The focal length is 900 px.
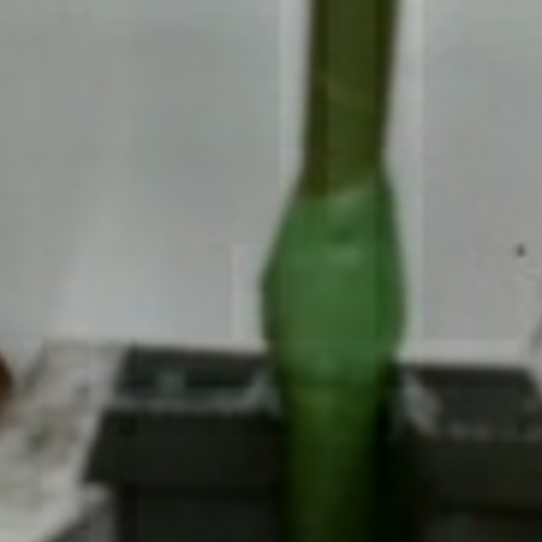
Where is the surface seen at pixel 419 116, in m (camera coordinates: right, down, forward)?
(0.046, -0.048, 0.282)

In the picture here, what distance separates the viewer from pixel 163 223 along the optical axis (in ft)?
0.972

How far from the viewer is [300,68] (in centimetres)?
27.6

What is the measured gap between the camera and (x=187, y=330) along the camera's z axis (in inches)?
12.29

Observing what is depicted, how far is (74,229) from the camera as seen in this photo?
29.7 centimetres

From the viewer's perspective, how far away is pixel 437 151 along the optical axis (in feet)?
0.942

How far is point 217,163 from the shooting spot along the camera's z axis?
288 mm

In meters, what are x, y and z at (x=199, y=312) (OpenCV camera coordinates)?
(-0.025, 0.014, 0.309)

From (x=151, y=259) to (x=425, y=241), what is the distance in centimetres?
9.2

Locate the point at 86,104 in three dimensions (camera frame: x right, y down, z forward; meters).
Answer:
(-0.056, -0.051, 0.280)

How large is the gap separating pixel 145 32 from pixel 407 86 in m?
0.081

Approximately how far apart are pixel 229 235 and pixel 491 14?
0.105m

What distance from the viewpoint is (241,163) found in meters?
0.288

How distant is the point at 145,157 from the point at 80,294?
0.054m

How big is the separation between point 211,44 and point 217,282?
79 millimetres

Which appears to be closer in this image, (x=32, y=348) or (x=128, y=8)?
(x=128, y=8)

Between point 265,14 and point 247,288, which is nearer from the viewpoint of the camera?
point 265,14

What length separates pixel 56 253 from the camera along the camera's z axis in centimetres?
30.0

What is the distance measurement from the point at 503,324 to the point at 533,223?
0.125 feet

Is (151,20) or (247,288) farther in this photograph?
(247,288)

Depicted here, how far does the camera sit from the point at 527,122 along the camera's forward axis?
28.3cm
